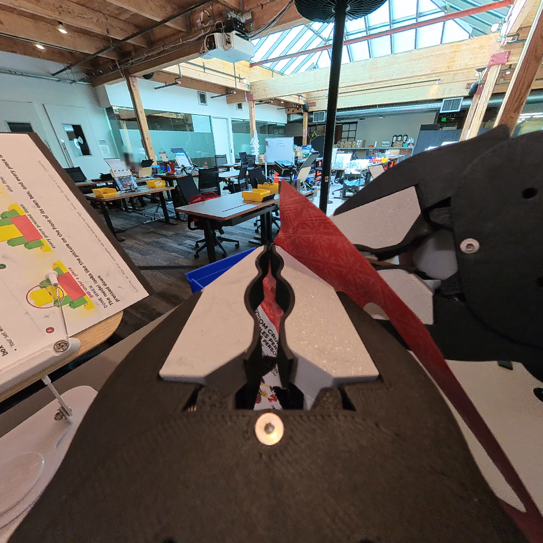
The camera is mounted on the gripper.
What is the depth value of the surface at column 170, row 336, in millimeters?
75 mm
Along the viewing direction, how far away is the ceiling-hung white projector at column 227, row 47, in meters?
3.382 m
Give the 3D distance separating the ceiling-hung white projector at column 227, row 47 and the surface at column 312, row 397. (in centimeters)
477.1 cm
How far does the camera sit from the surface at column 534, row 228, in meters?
0.077 m
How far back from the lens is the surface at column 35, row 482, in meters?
0.267 m
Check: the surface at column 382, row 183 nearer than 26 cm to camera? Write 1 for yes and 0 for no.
1
